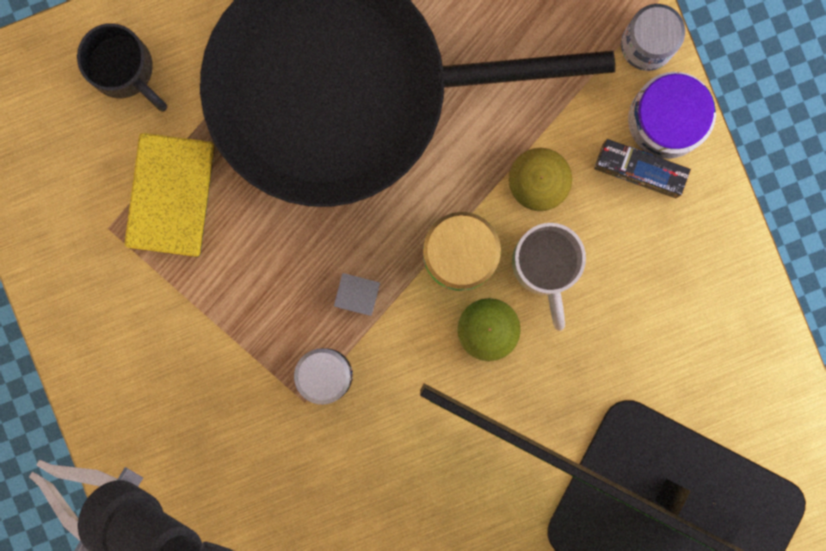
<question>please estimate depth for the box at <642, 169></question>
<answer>9.7 feet</answer>
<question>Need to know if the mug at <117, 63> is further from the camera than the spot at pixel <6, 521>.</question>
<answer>no</answer>
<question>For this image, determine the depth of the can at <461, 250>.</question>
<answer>9.6 feet</answer>
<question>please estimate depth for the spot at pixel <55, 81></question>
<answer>10.0 feet</answer>
